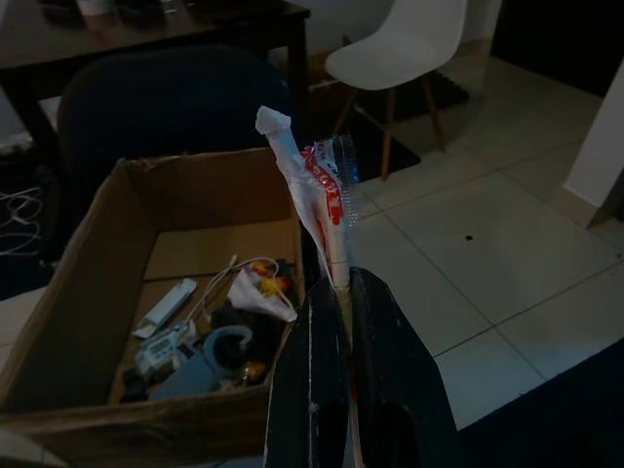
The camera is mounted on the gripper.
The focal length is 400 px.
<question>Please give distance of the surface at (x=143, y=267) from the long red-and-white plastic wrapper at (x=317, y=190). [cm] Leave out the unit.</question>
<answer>67.7</answer>
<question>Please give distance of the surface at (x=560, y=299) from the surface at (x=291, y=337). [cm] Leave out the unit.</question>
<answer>123.7</answer>
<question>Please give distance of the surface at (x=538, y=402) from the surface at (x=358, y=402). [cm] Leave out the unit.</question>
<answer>104.6</answer>
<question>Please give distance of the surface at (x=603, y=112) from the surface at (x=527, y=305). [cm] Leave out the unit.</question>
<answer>61.5</answer>
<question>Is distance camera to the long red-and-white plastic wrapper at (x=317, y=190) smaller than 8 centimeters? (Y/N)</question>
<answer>N</answer>
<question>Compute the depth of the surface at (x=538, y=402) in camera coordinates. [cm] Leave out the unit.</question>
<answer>90.5</answer>
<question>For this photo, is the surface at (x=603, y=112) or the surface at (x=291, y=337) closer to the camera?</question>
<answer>surface at (x=291, y=337)</answer>
